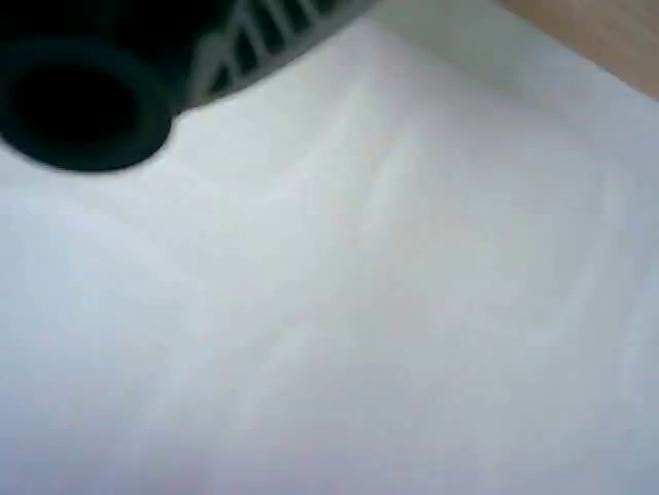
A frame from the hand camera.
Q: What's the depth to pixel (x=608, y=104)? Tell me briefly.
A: It's roughly 13.3cm from the lens.
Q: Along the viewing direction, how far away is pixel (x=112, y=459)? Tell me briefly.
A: I'd estimate 11.2cm.
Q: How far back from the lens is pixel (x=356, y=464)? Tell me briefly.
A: Maybe 11.9cm.
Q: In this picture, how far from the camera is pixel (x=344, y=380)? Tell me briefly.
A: That's 11.9cm.
